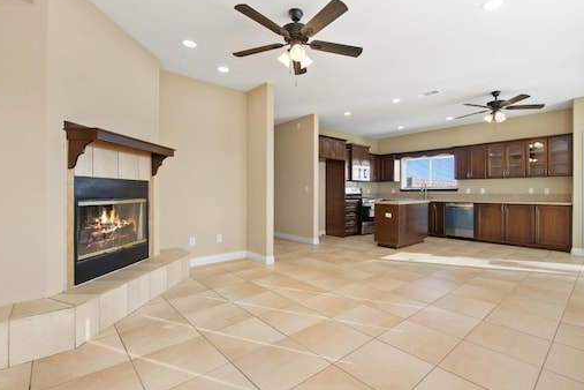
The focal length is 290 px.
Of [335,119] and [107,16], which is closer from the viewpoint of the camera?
[107,16]

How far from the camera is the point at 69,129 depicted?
2531 mm

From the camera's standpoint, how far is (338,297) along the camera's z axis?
3079 mm

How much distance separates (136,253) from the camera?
3.40 m

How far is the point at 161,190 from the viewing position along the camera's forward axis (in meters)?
4.21

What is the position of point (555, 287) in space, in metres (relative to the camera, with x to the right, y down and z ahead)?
(3.15, 1.10, 3.15)

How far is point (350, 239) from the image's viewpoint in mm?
6896

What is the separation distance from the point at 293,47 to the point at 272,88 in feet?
6.54

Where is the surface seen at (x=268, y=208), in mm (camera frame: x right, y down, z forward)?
(-334, 210, 4605)

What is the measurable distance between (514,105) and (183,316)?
6.16 meters

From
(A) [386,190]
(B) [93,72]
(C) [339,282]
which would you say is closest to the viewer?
(B) [93,72]

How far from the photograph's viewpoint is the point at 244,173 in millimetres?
5050

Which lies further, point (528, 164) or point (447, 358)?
point (528, 164)

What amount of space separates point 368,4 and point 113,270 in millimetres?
3548

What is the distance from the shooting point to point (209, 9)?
283 cm

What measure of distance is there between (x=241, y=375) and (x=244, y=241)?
3291mm

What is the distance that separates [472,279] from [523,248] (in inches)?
121

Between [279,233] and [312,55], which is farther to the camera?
[279,233]

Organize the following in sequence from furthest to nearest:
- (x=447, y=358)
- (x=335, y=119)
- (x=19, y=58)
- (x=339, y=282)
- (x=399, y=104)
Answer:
(x=335, y=119) → (x=399, y=104) → (x=339, y=282) → (x=19, y=58) → (x=447, y=358)

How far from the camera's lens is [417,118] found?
650cm

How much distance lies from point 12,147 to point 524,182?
820 centimetres

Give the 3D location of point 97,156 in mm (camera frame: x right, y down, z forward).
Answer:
(-1835, -368, 2929)

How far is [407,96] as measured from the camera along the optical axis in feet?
16.6
